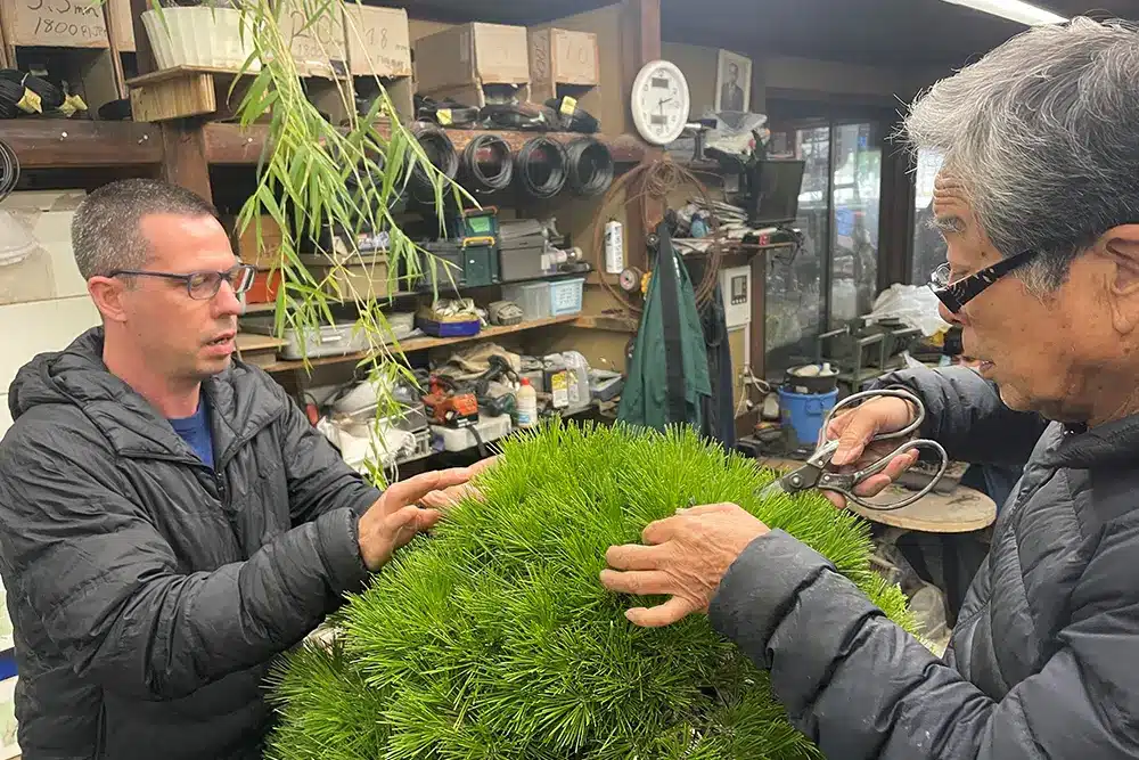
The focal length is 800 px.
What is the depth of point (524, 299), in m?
3.979
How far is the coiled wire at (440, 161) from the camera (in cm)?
297.9
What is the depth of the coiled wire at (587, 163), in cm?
365.6
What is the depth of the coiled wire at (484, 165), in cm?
322.9
